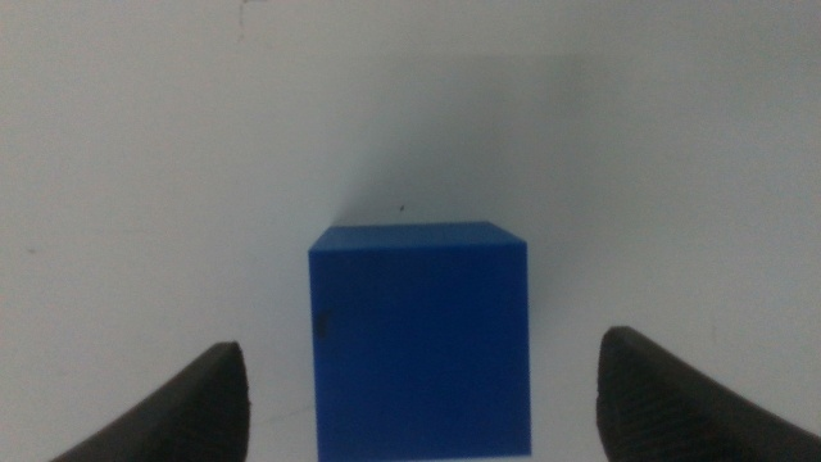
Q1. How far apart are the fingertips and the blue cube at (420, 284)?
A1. 2.5 cm

